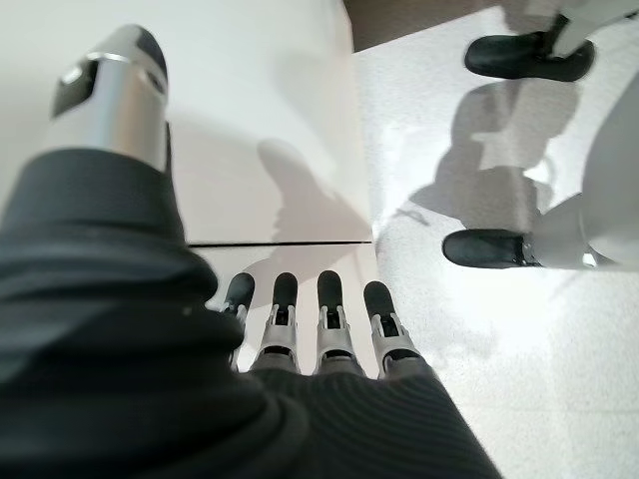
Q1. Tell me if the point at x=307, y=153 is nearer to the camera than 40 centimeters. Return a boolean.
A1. True

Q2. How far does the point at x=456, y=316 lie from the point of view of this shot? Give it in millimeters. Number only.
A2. 559

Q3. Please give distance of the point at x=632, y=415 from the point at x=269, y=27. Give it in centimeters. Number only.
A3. 71.2

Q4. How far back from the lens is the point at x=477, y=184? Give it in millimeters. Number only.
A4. 565

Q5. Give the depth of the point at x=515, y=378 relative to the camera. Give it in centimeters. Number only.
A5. 52.3

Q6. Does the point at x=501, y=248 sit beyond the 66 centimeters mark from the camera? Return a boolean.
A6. False

